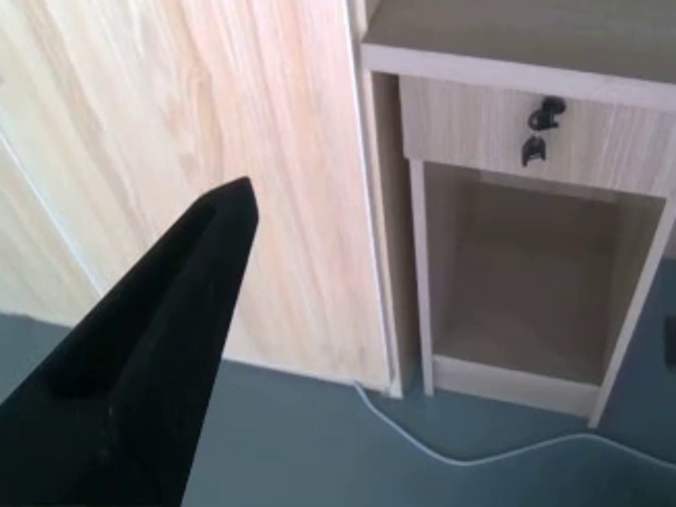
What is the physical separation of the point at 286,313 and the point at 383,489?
0.310 metres

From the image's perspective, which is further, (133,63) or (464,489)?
(464,489)

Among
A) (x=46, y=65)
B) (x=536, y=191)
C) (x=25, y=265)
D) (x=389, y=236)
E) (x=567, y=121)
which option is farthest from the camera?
(x=536, y=191)

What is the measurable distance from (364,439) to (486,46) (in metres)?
0.695

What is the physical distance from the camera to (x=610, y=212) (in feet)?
3.742

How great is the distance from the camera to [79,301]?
1.115 meters

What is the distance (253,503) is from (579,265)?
0.626m

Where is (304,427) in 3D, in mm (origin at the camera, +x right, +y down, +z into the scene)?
(-48, 275, 1108)

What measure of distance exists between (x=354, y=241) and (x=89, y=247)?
1.272ft

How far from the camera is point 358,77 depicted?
2.063 feet

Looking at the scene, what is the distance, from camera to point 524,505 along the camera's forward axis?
0.993 meters

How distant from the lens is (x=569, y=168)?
0.644 meters

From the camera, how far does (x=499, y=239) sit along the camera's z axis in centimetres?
114.0

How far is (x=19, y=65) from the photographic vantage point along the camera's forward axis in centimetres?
74.8

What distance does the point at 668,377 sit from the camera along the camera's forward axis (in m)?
1.073

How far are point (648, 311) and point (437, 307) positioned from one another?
17.46 inches

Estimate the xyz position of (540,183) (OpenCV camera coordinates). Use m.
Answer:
(0.360, -0.123, 1.175)

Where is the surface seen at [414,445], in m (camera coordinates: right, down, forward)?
(0.121, 0.300, 1.066)

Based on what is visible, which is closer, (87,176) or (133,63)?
(133,63)

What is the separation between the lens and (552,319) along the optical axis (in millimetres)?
1041

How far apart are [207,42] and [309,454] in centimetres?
66.9

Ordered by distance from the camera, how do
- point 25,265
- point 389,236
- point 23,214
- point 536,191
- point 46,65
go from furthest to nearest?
1. point 536,191
2. point 25,265
3. point 23,214
4. point 389,236
5. point 46,65

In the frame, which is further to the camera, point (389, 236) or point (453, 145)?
point (389, 236)
